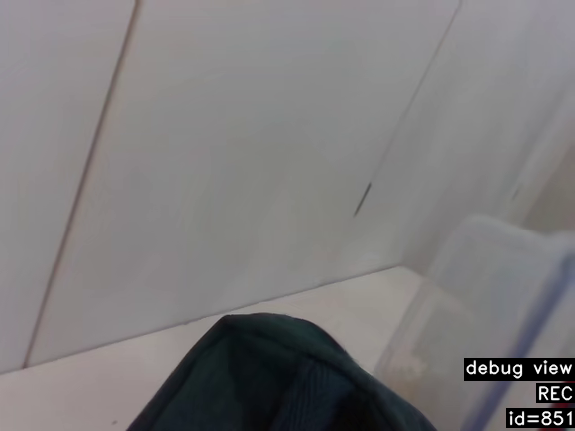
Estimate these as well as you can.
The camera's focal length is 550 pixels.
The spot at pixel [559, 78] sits 101.0 centimeters from the camera.
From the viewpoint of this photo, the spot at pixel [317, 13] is 40.2 centimeters away.
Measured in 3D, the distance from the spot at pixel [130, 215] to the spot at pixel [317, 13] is 19.7 centimeters.
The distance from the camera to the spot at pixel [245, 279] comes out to 53.5 centimeters.
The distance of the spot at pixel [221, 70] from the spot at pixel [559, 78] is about 86.5 centimeters.
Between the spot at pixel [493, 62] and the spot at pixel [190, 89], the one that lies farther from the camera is the spot at pixel [493, 62].
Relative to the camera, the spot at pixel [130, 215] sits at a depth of 36.7 centimeters.
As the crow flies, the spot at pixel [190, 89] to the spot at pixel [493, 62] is 51.1 centimeters.
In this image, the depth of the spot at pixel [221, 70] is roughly 35.9 centimeters.
